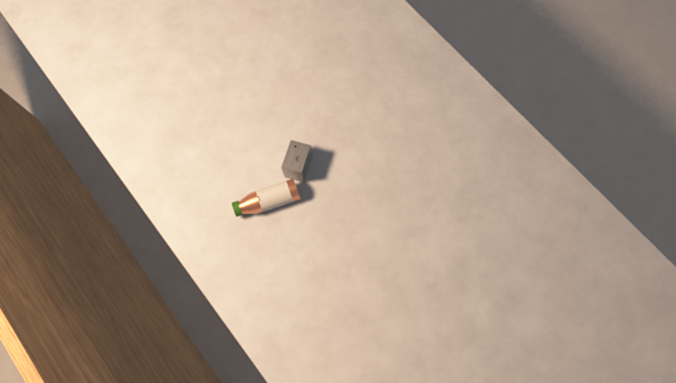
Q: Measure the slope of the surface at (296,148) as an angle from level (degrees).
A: 2 degrees
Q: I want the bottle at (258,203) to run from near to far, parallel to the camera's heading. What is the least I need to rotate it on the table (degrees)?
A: 76 degrees
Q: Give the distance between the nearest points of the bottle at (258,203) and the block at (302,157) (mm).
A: 5 millimeters
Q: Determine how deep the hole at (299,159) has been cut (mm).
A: 3 millimeters
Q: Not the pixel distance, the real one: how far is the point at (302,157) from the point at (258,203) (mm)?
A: 123 millimeters
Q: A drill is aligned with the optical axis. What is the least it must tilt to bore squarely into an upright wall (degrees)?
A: 71 degrees
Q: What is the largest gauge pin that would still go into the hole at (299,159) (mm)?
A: 15 millimeters
